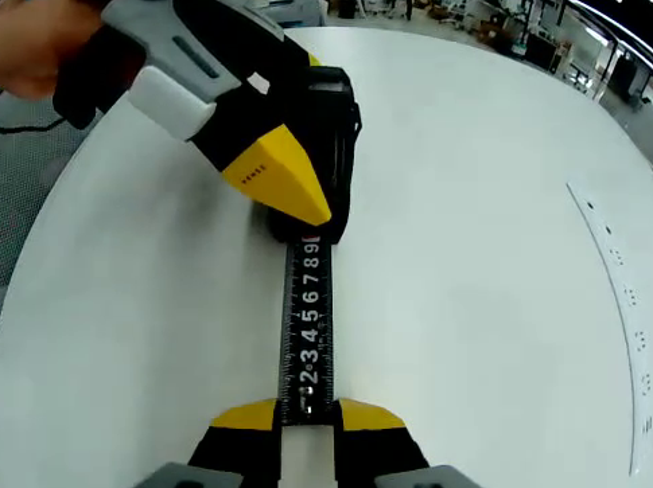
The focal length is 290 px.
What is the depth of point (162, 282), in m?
0.16
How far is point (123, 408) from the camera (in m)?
0.12
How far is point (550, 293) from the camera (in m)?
0.15
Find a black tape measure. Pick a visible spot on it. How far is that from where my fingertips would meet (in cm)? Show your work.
Where the fingertips would meet: pixel (319, 396), depth ~ 12.5 cm
Black tape measure: pixel (307, 398), depth ~ 11.4 cm
Ahead = object depth - fingertip depth = 11.4 - 12.5 = -1.1 cm
Right of the fingertips ~ -0.6 cm
Down from the fingertips ~ -0.5 cm
Distance = sqrt(ahead**2 + right**2 + down**2) = sqrt((-1.1)**2 + (-0.6)**2 + (-0.5)**2) = 1.3 cm
